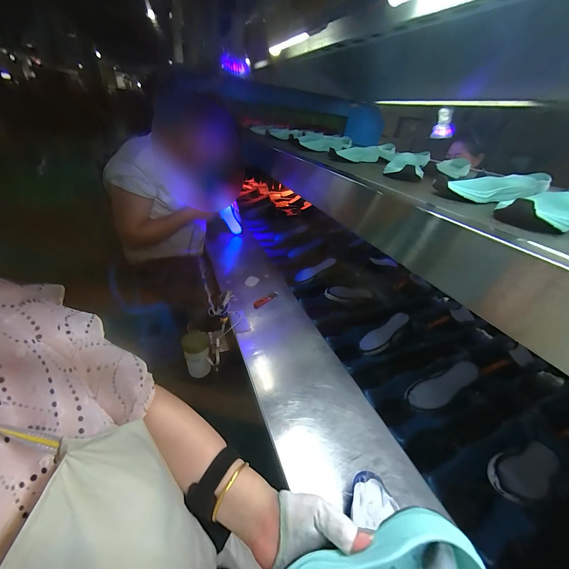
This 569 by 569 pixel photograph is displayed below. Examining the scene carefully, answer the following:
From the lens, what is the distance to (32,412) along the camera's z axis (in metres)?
0.153

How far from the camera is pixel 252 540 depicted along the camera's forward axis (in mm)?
244

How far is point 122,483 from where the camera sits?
17.8 cm

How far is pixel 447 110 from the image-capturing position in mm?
1173

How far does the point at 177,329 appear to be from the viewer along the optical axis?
104.5 centimetres

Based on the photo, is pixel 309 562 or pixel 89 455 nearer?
pixel 89 455

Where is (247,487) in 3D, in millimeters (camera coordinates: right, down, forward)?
(-41, 227, 269)

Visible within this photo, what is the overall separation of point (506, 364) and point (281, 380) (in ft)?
2.167

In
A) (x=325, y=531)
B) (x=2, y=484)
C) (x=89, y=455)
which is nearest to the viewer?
(x=2, y=484)

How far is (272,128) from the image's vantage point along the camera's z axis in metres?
1.316

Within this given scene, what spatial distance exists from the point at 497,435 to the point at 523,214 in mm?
512

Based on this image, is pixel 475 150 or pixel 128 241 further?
pixel 475 150

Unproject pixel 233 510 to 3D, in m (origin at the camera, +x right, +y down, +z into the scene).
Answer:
(-0.055, 0.242, 0.257)

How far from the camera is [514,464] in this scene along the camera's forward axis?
44.2cm

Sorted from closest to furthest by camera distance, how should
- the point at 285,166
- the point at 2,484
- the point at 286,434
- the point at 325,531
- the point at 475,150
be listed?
the point at 2,484 → the point at 325,531 → the point at 286,434 → the point at 285,166 → the point at 475,150

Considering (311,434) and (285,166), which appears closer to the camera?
(311,434)

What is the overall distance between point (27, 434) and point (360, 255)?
1.221m

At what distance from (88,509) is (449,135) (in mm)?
1675

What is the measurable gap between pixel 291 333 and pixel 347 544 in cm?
49.1

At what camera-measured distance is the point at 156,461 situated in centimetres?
21.8

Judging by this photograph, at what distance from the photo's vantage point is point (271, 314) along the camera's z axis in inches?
29.67

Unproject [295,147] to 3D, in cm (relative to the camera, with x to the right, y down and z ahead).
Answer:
(4.3, -52.9, 92.7)

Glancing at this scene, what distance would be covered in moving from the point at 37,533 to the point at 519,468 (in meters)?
0.675
